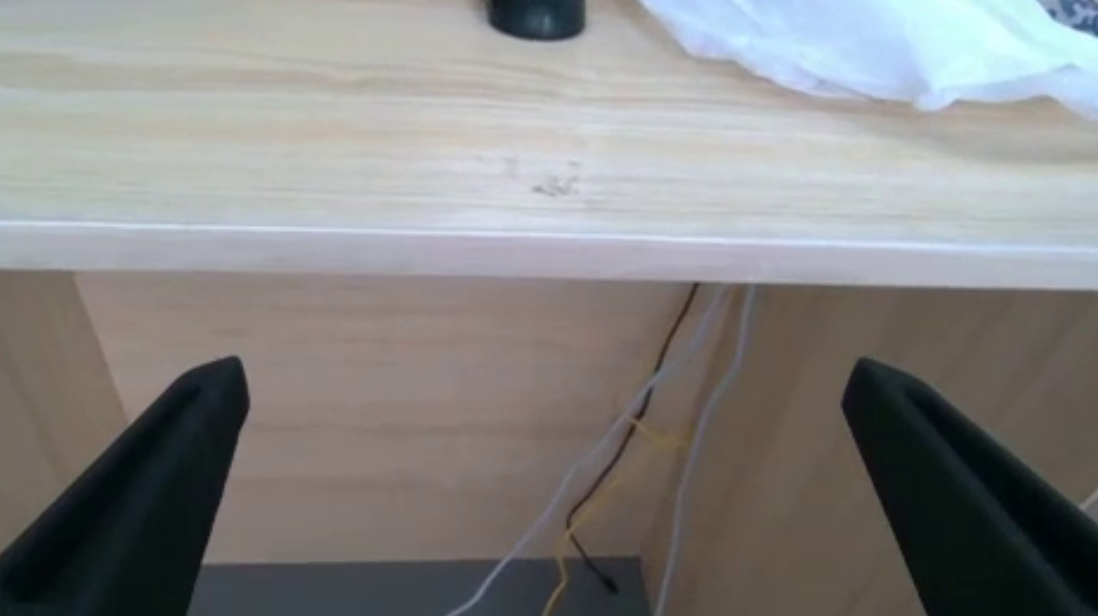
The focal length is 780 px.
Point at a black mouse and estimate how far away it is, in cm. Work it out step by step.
Pixel: (525, 10)
Edges: (487, 7), (584, 7)
Span in pixels = 584 − 487 = 97 px
Actual span ≈ 4.9 cm
Depth = focal length × actual span / span in pixels = 780 × 4.9 / 97 = 39.4 cm
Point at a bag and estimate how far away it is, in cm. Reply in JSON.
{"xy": [929, 41], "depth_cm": 32.9}
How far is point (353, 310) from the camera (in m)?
0.876
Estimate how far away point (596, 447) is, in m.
1.074
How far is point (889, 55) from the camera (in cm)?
34.4
